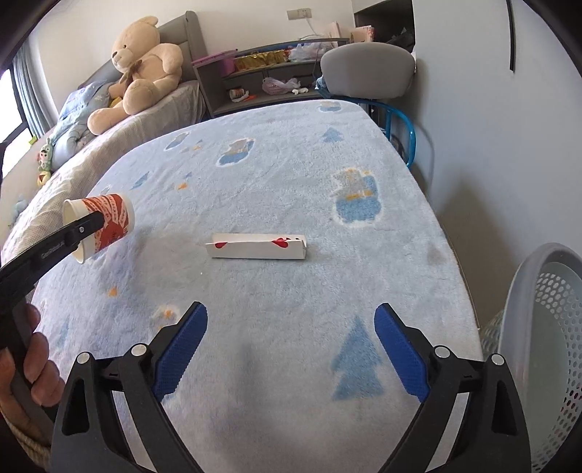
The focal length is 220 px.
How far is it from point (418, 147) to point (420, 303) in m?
0.855

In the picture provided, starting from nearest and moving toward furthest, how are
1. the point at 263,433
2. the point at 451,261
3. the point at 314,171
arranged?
the point at 263,433
the point at 451,261
the point at 314,171

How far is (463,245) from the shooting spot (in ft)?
1.735

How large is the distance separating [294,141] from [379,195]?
0.166m

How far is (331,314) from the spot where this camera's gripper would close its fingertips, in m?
0.032

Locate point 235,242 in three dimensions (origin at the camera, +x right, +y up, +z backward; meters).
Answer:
(-0.046, 0.001, -0.180)

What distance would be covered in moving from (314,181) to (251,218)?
0.263 ft

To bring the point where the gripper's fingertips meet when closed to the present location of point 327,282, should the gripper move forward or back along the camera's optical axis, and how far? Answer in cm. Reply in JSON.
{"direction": "forward", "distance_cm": 3.2}

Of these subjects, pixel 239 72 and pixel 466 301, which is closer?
pixel 466 301

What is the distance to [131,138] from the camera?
0.670 metres

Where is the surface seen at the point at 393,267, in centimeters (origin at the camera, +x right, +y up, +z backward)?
(7.8, -1.8, -15.8)

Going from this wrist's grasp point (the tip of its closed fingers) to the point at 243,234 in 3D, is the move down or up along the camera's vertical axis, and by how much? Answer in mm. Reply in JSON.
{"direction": "up", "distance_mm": 44}

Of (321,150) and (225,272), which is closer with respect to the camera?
(225,272)

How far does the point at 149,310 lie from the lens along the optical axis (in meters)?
0.166

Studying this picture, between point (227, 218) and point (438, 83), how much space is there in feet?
2.484

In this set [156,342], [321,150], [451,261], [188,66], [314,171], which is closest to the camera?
[156,342]

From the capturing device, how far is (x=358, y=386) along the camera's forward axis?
4.36 inches

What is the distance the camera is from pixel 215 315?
157mm

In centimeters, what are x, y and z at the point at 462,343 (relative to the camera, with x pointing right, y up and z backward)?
(11.8, -6.9, -10.9)

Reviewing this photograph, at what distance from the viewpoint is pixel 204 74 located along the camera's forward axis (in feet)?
2.934

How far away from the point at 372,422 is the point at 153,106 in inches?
51.36

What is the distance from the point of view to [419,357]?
0.214ft

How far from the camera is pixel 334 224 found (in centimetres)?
19.5

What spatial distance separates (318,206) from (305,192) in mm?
26

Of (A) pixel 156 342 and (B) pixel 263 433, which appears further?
(B) pixel 263 433

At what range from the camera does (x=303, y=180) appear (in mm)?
242

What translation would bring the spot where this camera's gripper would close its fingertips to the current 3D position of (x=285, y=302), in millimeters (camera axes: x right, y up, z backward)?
(-5, -5, -26)
